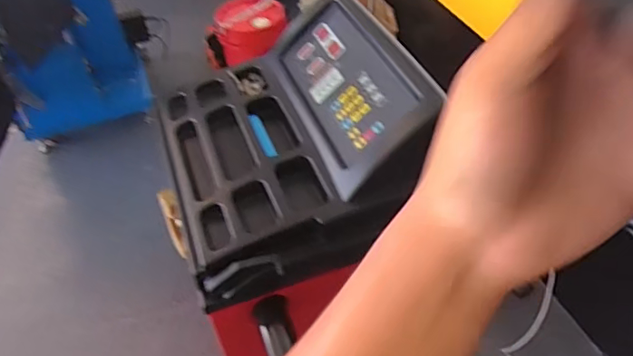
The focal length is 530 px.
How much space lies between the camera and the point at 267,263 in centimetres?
93.8

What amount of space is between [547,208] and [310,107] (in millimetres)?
889

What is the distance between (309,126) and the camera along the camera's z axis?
1059 mm

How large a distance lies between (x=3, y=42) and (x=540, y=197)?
6.237 ft

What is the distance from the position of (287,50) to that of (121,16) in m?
1.294

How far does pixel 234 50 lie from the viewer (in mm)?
2071

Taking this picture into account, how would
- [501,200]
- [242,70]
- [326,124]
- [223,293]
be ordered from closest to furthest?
[501,200] < [223,293] < [326,124] < [242,70]

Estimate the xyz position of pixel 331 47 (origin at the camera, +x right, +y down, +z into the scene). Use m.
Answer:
(0.031, -0.275, 1.117)

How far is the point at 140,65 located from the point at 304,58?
1.372 metres

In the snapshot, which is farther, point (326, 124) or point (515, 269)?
point (326, 124)

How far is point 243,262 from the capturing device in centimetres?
91.4

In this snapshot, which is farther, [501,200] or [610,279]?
[610,279]

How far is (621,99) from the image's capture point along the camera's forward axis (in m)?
0.222

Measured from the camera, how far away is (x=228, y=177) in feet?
3.288

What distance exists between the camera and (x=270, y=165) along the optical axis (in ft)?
3.269

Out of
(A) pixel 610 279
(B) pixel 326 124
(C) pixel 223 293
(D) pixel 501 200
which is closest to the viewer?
(D) pixel 501 200

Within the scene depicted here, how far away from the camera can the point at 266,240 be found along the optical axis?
928 millimetres

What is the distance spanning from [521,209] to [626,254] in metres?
1.379

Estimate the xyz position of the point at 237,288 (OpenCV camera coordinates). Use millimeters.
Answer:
(-140, 195, 926)

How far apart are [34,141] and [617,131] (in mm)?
2191

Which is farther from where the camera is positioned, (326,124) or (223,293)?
(326,124)

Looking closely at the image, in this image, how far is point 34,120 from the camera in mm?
1948

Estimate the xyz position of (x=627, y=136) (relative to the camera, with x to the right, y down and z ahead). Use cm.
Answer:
(12.6, -1.7, 21.9)
